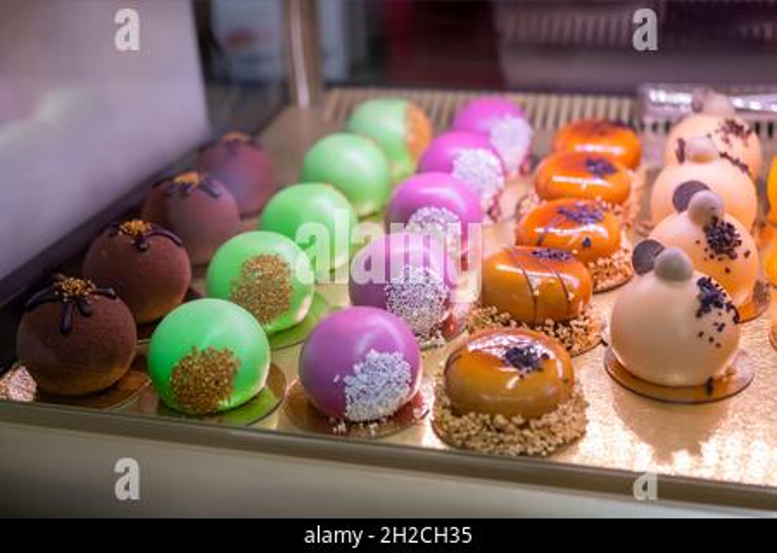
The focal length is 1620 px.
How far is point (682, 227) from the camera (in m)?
0.935
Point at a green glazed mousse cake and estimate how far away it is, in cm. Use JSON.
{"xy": [208, 356], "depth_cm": 86.7}
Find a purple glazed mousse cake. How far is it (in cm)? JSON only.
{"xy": [360, 365], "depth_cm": 84.8}
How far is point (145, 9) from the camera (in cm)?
115.1
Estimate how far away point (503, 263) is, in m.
0.935
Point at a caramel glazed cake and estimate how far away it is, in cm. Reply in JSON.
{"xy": [510, 394], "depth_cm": 83.0}
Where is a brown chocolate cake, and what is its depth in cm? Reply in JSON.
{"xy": [76, 337], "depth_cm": 87.6}
